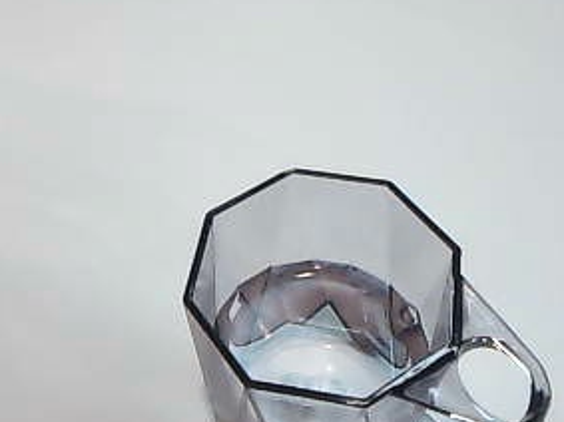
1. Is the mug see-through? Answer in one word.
Yes
2. So how far away from us is the point at (461, 28) in this picture? Round it.
49 centimetres
3. Which is farther out, the point at (6, 295) or the point at (230, 52)?
the point at (230, 52)
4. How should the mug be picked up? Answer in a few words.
Gently, by its handle.
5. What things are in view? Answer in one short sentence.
There is a clear, faceted mug with a handle on a plain pale surface.
6. Tell me the distance between the camera and the mug at (327, 323). Round it.
34 centimetres
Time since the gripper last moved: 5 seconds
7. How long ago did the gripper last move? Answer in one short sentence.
The gripper last moved 5 seconds ago.
